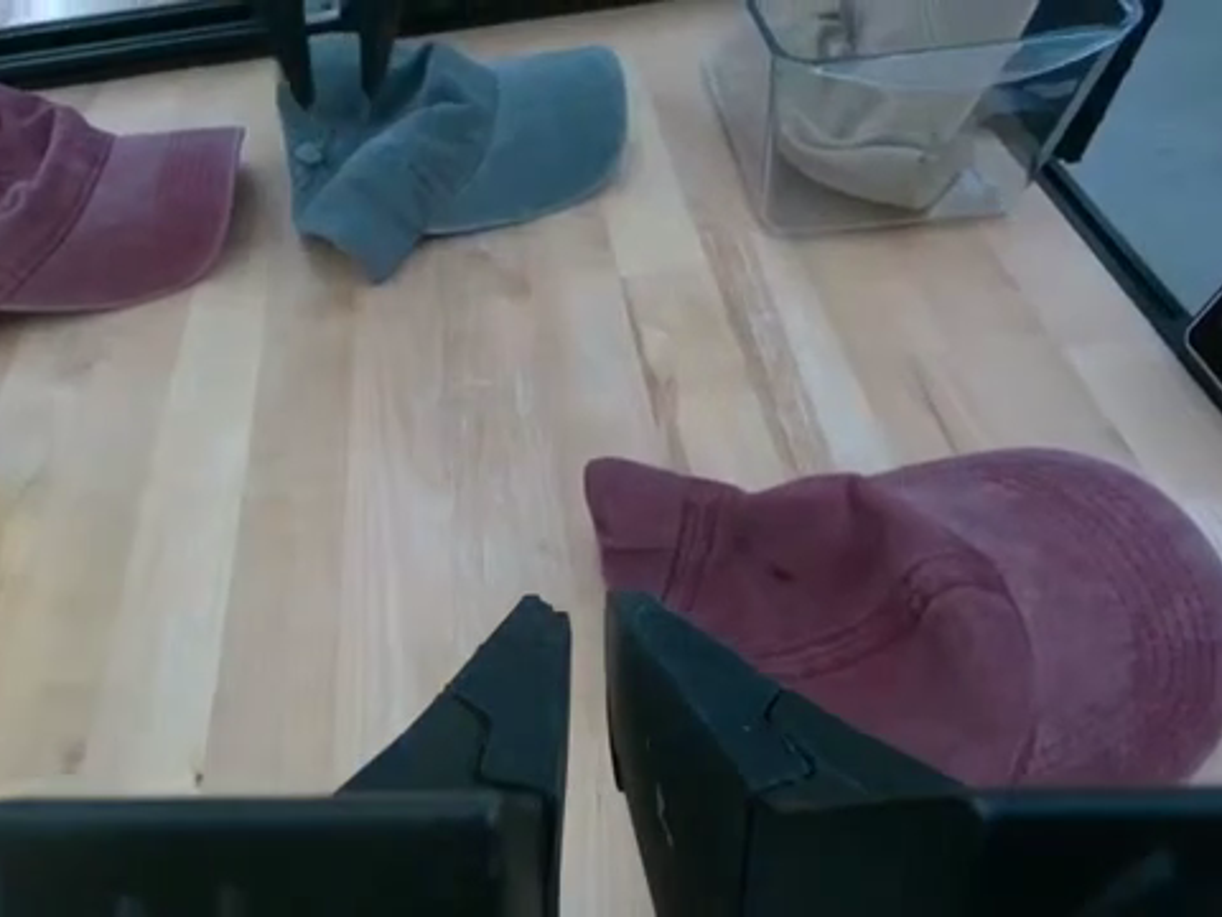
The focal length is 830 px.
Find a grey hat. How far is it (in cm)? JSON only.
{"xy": [479, 149], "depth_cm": 44.0}
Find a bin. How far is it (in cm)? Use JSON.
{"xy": [897, 103], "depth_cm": 36.0}
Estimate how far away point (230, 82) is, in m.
0.601
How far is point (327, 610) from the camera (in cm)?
32.8
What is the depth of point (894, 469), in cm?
34.3
